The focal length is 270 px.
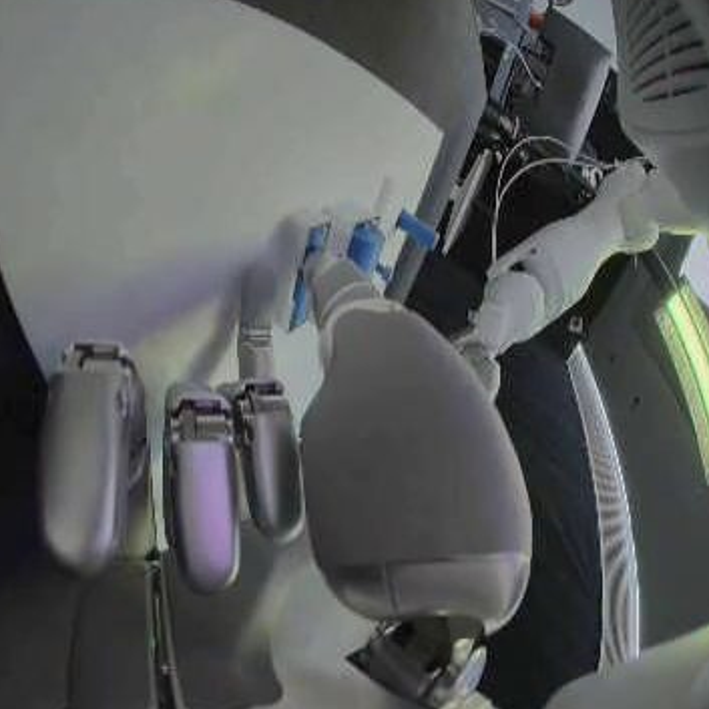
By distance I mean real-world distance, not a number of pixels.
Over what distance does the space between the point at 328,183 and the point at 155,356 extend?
4.44 inches

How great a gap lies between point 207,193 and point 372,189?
0.14m

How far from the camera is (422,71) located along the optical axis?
0.569 feet

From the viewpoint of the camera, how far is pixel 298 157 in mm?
108

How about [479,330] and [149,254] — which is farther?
[479,330]

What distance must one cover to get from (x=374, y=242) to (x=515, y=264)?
0.40 meters

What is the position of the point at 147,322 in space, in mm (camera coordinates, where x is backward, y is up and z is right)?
(-78, 10, -73)

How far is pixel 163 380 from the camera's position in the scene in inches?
3.81

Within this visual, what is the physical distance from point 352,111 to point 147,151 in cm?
11.0

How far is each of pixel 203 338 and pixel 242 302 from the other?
0.079ft

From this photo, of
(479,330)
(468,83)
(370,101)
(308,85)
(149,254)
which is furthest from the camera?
(479,330)

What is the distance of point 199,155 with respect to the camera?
2.67 inches

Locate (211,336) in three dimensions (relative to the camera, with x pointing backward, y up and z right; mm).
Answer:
(-114, 7, -66)

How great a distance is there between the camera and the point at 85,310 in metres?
0.05

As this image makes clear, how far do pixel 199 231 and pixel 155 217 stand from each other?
0.02 m

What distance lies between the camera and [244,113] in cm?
7.4

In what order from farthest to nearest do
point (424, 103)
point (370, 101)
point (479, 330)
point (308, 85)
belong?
point (479, 330)
point (424, 103)
point (370, 101)
point (308, 85)

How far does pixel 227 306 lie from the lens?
11.5cm

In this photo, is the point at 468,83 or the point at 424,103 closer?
the point at 424,103

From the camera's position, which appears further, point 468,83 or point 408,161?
point 468,83

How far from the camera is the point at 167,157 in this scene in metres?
0.06

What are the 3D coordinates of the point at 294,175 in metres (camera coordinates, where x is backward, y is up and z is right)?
(-0.112, 0.066, -0.025)

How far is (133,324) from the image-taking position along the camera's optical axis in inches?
2.85
